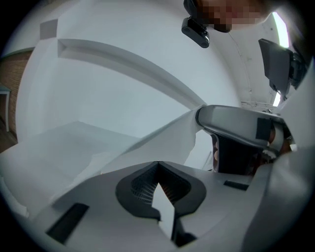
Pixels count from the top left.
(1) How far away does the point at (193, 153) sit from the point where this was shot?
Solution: 50.0 inches
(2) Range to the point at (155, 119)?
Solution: 35.5 inches
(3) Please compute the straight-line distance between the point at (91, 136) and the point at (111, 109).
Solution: 13.9 inches
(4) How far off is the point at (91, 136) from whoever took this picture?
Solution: 24.1 inches
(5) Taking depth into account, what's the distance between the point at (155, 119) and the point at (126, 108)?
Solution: 14.5 inches
